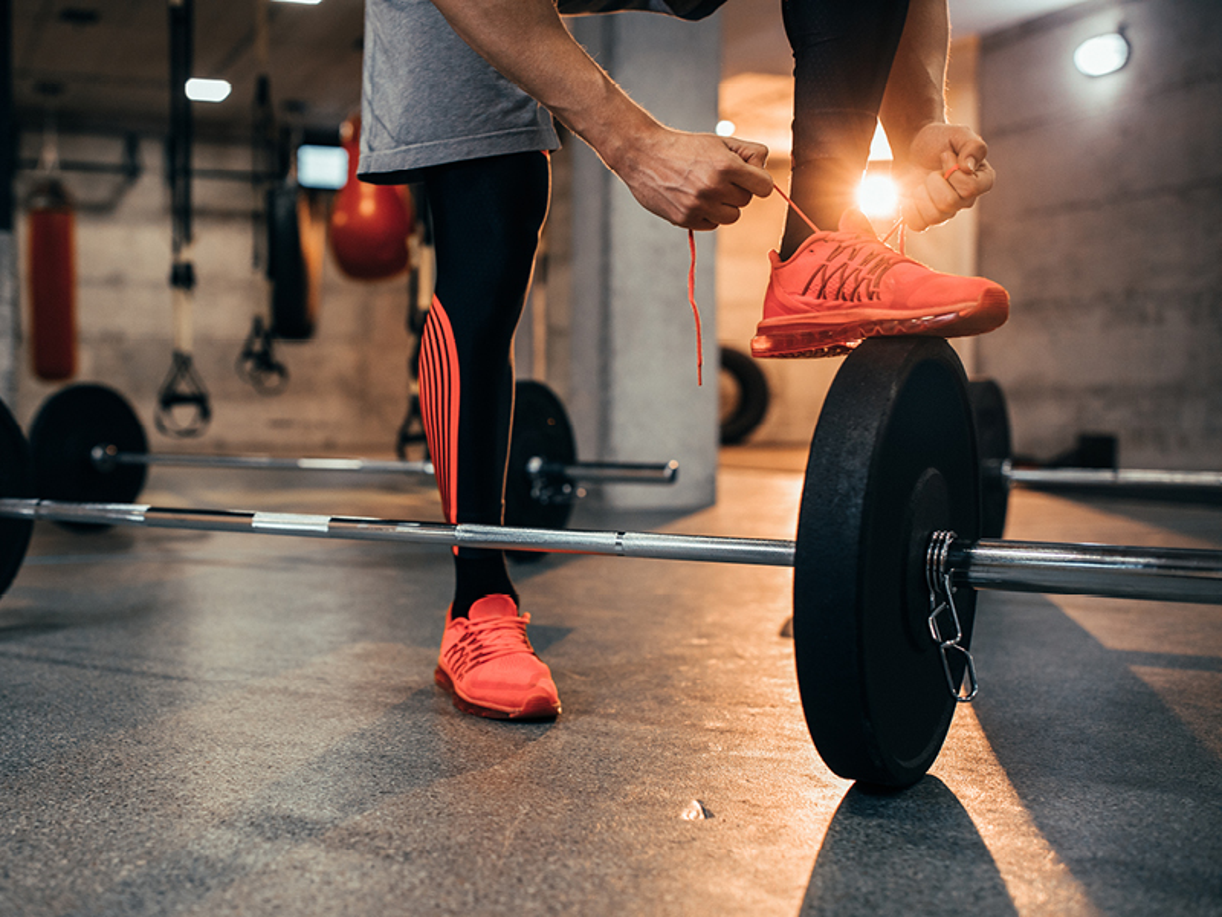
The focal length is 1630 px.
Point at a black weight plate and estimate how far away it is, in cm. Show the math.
Location: (882, 558)
Edge pixels: (866, 781), (900, 338)
Apparent span = √((900 - 866)² + (781 - 338)²) = 444 px
Physical span ≈ 43.6 cm
Distance from the camera = focal length × physical span / apparent span = 1630 × 43.6 / 444 = 160.1 cm
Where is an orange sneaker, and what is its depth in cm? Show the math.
Location: (865, 295)
Edge pixels: (764, 295), (1008, 295)
Apparent span = 1008 - 764 = 244 px
Physical span ≈ 25.8 cm
Distance from the camera = focal length × physical span / apparent span = 1630 × 25.8 / 244 = 172.4 cm
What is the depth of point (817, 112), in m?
1.861
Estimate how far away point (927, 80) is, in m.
1.960
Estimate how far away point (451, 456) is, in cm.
203.7
